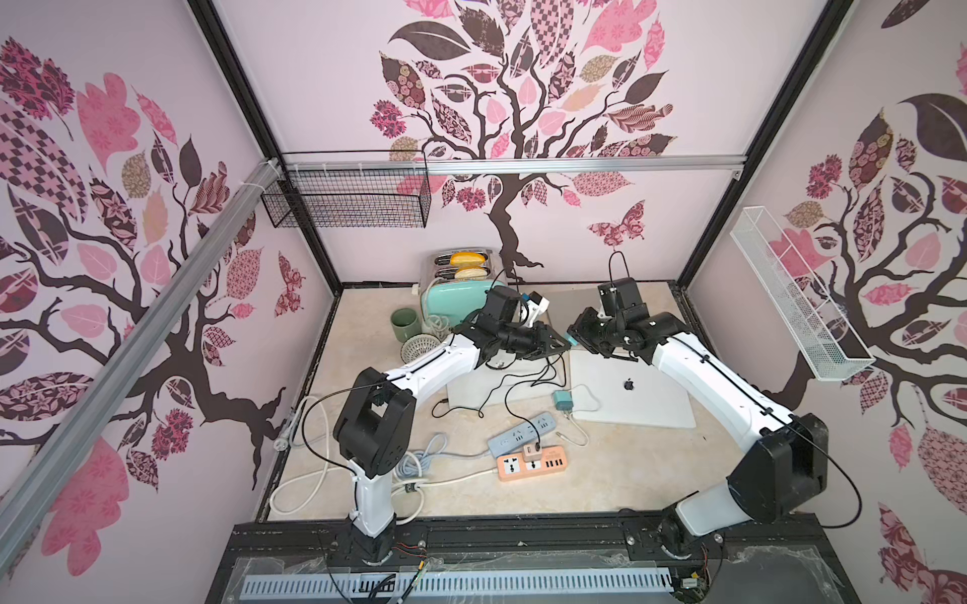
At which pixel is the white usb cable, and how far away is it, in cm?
(569, 412), 93.0 cm
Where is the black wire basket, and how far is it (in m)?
(389, 186), 0.952 m
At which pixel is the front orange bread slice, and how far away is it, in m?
(465, 273), 1.000 m
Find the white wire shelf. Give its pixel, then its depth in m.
(775, 271), 0.873 m
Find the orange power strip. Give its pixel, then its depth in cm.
(553, 460), 83.8 cm
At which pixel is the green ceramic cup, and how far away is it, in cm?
(405, 323), 105.6 cm
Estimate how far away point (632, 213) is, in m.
1.078
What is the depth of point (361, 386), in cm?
50.8
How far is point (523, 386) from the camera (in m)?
0.969
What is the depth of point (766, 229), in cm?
86.7
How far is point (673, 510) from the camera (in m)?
0.660
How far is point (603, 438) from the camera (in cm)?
89.7
